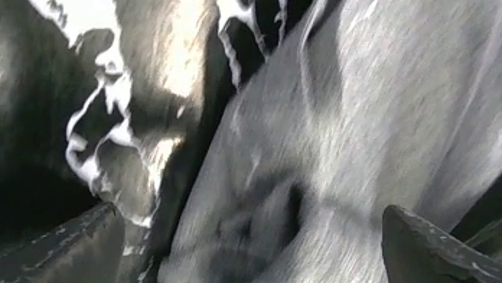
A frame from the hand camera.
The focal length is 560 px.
Q1. How far left or right should I steer the arm to line up with the cloth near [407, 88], in millimeters?
A1. 57 mm to the right

Q2. What is the projected distance from the fingertips to the cloth along the approach direction, in millimeters?
A2. 70 mm

